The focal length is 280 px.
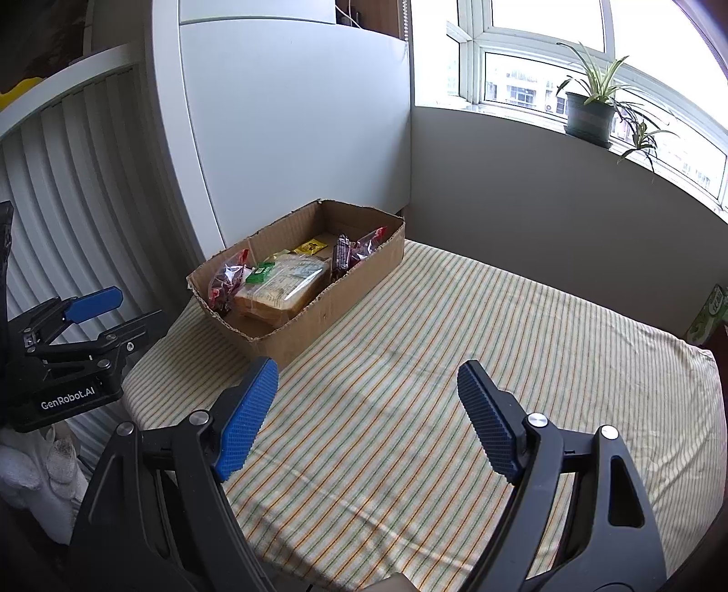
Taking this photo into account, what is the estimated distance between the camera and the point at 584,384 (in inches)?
8.79

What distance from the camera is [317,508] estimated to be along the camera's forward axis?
163 mm

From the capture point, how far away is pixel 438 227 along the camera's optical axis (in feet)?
2.818

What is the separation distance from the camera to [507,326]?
0.298 meters

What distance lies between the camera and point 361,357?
0.921 ft

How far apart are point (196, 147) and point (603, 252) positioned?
93.2 cm

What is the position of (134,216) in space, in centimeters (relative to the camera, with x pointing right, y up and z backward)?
(-37.1, 11.4, -32.5)

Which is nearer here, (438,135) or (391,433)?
(391,433)

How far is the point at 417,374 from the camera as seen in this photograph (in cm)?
26.3

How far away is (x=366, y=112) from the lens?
536mm

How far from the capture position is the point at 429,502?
164mm

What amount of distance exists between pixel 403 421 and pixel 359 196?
528 mm

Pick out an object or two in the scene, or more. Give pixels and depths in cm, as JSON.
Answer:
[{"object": "striped tablecloth", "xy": [455, 342], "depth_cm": 28.9}]

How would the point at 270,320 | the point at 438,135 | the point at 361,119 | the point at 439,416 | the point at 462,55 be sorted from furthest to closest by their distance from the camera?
the point at 462,55 → the point at 438,135 → the point at 361,119 → the point at 270,320 → the point at 439,416

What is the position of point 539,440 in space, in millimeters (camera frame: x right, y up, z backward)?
(50, -44, -59)

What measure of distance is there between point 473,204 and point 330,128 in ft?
1.556

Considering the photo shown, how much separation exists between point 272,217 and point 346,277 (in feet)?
0.761

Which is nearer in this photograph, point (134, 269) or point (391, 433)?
point (391, 433)
